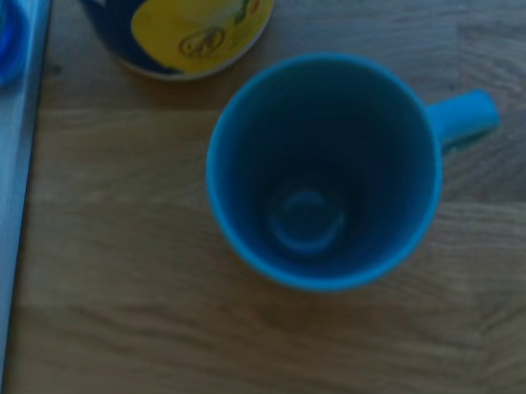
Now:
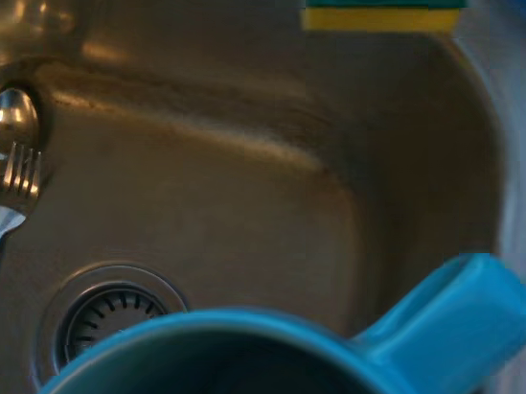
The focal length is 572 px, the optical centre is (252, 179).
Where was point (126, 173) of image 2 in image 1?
out of view
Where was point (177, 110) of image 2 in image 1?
out of view
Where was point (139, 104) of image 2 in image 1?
out of view
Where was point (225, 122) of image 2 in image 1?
out of view
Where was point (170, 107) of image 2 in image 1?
out of view
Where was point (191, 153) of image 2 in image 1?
out of view
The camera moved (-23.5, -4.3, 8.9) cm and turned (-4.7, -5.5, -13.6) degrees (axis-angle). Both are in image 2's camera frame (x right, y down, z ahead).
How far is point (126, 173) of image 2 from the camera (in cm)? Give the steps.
Match in image 1: out of view, so can't triangulate
Depth by eye ~ 43.1 cm
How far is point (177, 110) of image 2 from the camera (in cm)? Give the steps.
Match in image 1: out of view, so can't triangulate
Depth by eye ~ 43.2 cm
